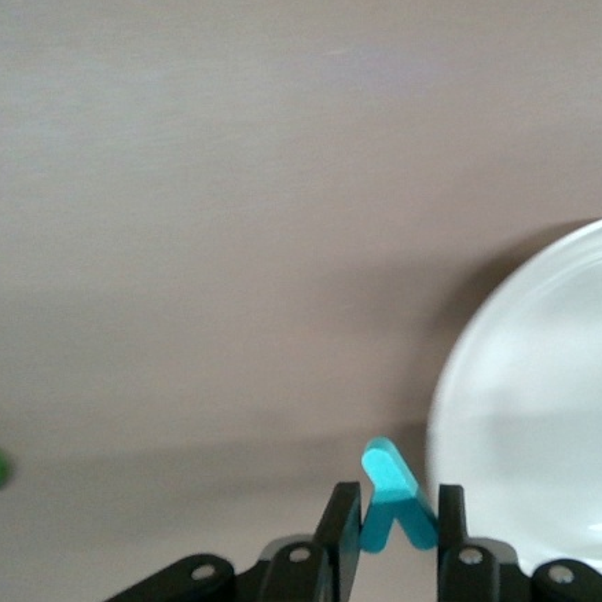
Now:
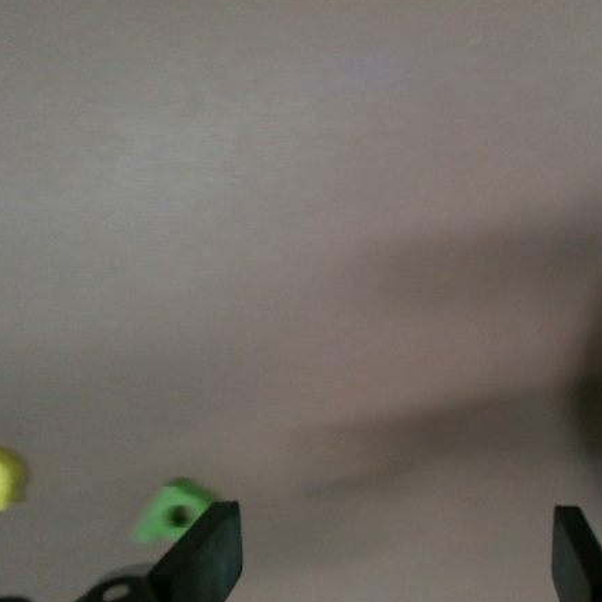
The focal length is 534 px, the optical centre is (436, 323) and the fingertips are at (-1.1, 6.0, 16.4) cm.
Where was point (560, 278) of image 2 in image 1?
[388, 300]
